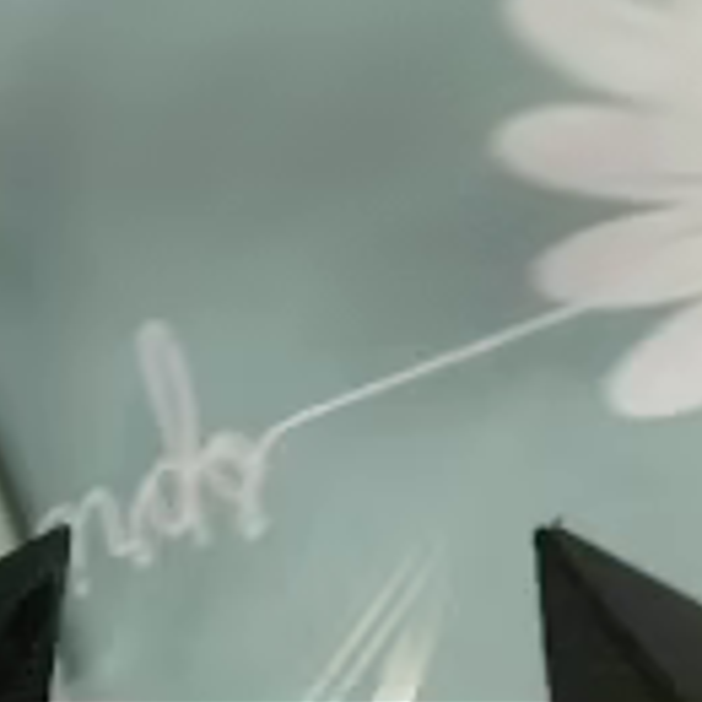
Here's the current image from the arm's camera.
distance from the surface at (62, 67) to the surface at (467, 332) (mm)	91
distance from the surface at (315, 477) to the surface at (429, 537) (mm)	25
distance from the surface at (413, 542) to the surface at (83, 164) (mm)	96
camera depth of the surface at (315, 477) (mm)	240
